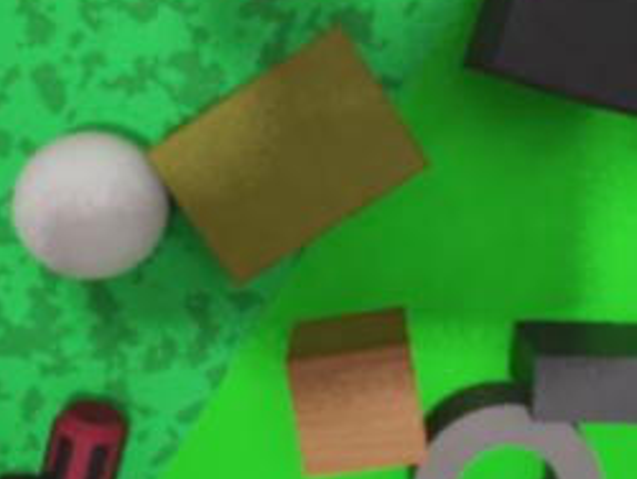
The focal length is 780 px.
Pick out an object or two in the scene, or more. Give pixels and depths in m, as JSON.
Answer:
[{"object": "ball", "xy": [90, 205], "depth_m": 0.206}, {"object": "cube", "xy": [355, 393], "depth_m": 0.219}]

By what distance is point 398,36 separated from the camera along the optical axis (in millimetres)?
232

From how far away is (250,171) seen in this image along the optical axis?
21.4cm

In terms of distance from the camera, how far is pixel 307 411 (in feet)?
0.727

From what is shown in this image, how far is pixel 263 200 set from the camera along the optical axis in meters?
0.215

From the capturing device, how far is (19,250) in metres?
0.254

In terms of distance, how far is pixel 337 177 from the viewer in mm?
213
